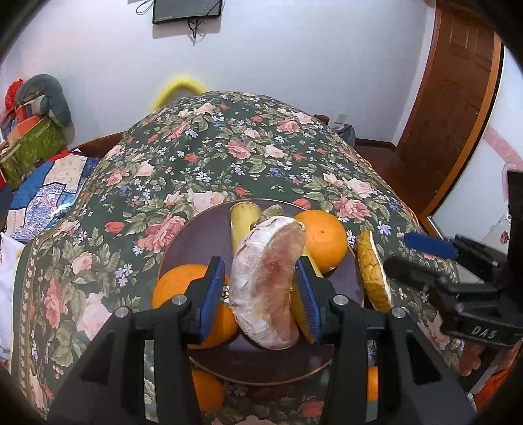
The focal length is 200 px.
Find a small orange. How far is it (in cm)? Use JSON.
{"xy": [326, 244], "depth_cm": 16.7}
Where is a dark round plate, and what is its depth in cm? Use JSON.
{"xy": [238, 360], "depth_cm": 12.5}
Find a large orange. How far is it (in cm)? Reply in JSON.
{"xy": [173, 283], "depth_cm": 11.7}
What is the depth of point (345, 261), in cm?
19.1
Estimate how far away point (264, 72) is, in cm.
111.3
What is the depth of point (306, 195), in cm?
29.1
